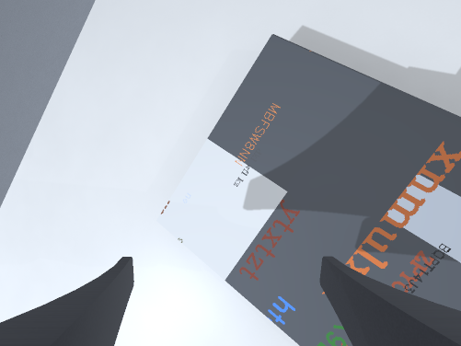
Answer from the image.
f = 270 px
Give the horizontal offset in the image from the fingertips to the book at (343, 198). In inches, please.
2.3 inches to the right or so.

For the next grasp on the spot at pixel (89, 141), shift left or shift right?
Left, judging by the image.

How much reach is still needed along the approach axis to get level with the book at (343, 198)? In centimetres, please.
The book at (343, 198) is 2.5 centimetres ahead.

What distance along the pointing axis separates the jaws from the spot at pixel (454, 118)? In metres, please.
0.018 metres in the pointing direction.

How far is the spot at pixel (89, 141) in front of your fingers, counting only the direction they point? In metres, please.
The spot at pixel (89, 141) is 0.128 metres ahead.

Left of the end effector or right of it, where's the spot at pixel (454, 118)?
For the spot at pixel (454, 118), it's right.

